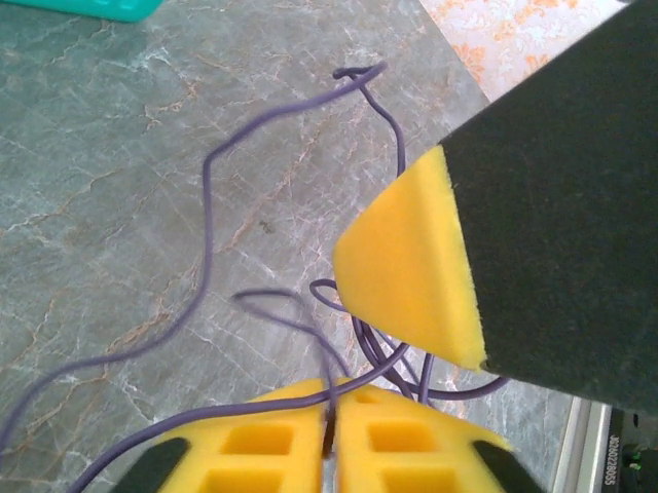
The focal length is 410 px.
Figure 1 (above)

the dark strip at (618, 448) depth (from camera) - 307 millimetres
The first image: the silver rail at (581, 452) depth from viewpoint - 282 millimetres
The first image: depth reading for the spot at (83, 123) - 167 millimetres
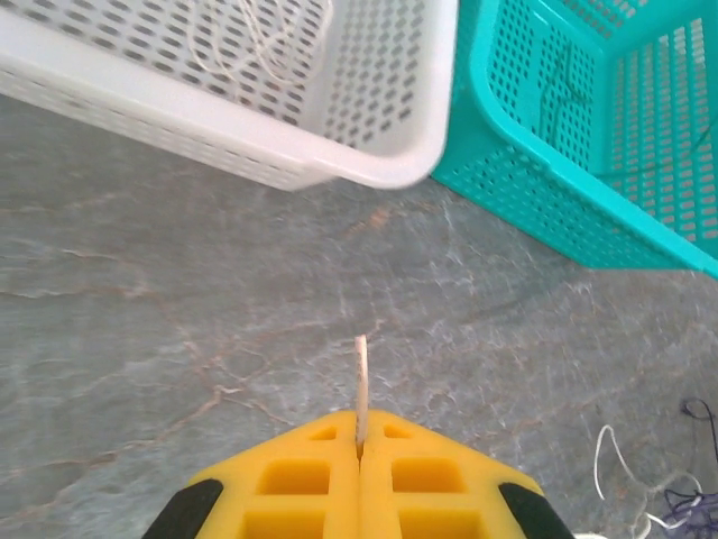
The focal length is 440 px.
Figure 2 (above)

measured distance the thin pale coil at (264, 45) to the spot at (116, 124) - 121 millimetres
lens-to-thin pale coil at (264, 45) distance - 292 millimetres
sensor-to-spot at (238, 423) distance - 232 millimetres
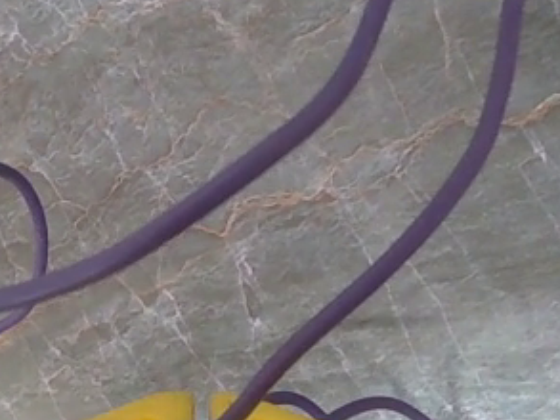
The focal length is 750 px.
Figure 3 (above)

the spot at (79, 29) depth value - 189 millimetres
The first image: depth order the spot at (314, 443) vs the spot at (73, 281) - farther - The spot at (73, 281)
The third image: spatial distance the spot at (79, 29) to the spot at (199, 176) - 51 millimetres
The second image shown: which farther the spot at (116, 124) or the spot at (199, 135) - The spot at (116, 124)
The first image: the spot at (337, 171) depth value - 249 millimetres
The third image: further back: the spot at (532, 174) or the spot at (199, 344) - The spot at (199, 344)
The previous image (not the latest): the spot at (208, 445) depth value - 223 millimetres
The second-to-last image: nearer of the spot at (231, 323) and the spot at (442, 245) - The spot at (231, 323)
